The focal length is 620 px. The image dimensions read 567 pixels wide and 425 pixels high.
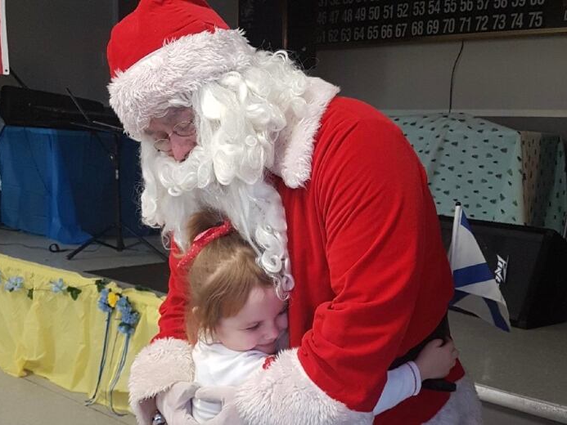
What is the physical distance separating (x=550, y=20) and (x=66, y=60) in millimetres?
3176

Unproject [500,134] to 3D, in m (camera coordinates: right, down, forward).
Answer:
(1.02, -0.37, 2.90)

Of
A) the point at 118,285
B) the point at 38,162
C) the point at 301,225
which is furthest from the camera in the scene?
the point at 38,162

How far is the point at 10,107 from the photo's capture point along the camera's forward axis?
353 cm

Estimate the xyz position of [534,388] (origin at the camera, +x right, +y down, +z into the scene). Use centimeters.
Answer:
(68, 48, 168)

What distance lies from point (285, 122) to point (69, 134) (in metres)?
2.72

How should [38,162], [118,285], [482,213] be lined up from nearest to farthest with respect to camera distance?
[118,285] → [482,213] → [38,162]

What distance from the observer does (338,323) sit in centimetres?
82

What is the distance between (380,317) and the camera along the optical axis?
809mm

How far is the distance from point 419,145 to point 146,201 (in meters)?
2.26

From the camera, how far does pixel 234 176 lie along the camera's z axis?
0.92m

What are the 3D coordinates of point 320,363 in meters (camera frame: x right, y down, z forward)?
(0.05, 0.21, 0.85)

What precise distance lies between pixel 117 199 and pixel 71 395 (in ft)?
3.95

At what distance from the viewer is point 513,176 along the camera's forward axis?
2798 millimetres

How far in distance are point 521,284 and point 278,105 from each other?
5.35 feet

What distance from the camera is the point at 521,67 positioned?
12.5 feet

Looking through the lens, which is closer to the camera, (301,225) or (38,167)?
(301,225)

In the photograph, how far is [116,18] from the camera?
14.8 feet

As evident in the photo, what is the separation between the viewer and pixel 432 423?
101 cm

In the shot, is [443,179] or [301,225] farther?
[443,179]

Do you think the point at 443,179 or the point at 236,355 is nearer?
the point at 236,355

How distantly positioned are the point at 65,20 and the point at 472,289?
4016 millimetres

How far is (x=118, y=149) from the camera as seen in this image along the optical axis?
10.5 feet
